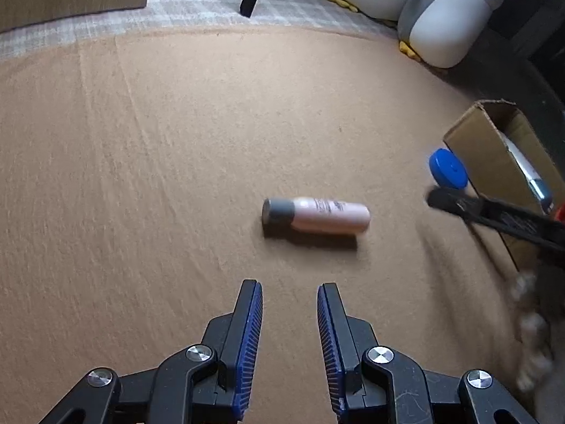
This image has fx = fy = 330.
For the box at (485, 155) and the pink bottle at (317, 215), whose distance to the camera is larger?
the box
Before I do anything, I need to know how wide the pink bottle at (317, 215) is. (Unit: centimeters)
roughly 2.3 cm
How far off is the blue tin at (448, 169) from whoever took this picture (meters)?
roughly 0.307 m
